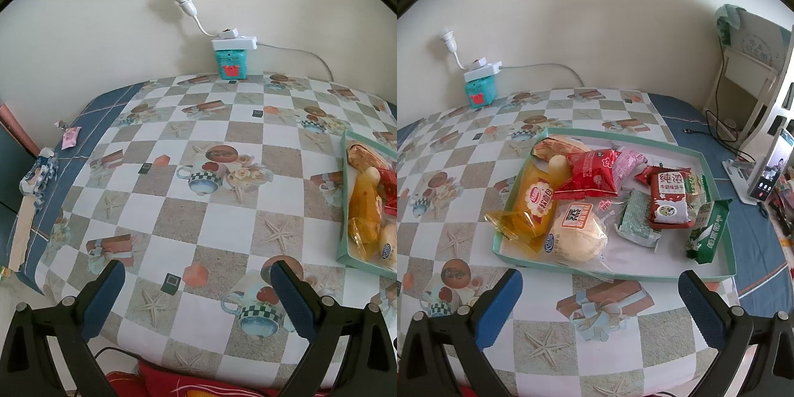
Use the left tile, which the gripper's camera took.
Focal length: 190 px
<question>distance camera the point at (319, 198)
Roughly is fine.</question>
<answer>The z-distance from the camera to the point at (319, 198) is 9 inches.</answer>
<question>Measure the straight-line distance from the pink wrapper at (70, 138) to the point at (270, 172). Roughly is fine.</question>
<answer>The distance separating the pink wrapper at (70, 138) and the point at (270, 172) is roughly 21 inches.</answer>
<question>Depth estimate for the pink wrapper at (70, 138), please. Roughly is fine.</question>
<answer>The camera depth at the pink wrapper at (70, 138) is 17 inches.</answer>
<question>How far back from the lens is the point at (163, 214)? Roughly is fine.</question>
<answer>The camera is separated from the point at (163, 214) by 10 inches.</answer>
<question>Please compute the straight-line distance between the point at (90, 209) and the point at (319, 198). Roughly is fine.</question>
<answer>The 3D distance between the point at (90, 209) and the point at (319, 198) comes to 15 inches.</answer>
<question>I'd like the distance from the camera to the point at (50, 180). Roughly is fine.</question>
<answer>The point at (50, 180) has a depth from the camera of 16 inches.</answer>
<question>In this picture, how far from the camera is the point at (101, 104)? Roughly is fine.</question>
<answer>From where the picture was taken, the point at (101, 104) is about 22 inches away.</answer>
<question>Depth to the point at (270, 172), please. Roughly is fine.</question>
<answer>The depth of the point at (270, 172) is 10 inches.</answer>
